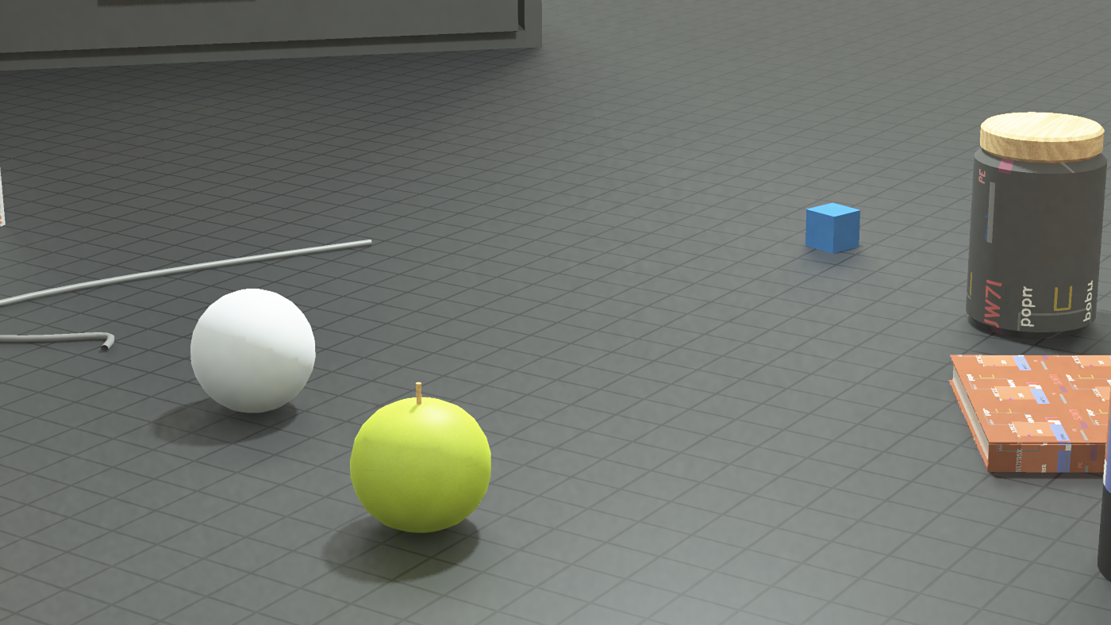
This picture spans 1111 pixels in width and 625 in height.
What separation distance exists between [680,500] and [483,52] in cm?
115.4

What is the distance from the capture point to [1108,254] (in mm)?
1430

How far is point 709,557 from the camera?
0.970 meters

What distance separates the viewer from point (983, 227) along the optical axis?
1260mm

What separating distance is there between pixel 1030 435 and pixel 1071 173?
22.0 cm

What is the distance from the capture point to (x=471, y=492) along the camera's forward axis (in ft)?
3.217

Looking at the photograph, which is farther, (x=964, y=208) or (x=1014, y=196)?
(x=964, y=208)

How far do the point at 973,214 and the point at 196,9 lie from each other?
101.9cm

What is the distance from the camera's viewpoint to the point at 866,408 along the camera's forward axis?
45.41 inches

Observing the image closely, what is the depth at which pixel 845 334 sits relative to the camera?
1.275m

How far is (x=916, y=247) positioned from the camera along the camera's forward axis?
4.764 feet

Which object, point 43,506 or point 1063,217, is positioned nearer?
point 43,506

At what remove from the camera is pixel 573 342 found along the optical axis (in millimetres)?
1264

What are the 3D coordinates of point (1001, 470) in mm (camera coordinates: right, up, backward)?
(223, -79, -1066)

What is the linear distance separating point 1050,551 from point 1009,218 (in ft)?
1.040

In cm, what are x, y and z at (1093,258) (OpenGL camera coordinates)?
(31.7, 3.2, -125.7)

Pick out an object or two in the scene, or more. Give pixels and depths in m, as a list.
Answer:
- ball (252, 350): 1.116 m
- jar (1036, 224): 1.237 m

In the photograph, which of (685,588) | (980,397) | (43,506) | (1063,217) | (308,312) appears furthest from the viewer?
(308,312)
